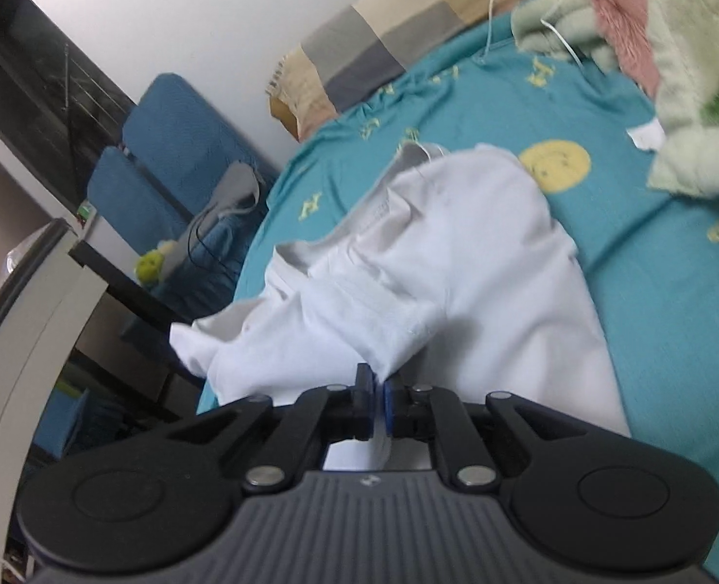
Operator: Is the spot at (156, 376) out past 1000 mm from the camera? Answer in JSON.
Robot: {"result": true}
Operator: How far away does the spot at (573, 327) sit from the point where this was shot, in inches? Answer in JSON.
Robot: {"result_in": 5.7}
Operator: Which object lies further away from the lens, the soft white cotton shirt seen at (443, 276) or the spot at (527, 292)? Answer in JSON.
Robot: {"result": "soft white cotton shirt seen at (443, 276)"}
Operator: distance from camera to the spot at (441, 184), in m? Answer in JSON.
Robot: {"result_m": 0.234}
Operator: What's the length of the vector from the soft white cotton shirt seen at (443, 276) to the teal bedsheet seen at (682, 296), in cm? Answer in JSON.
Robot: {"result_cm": 13.4}
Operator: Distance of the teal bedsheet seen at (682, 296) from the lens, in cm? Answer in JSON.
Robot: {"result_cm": 13.2}
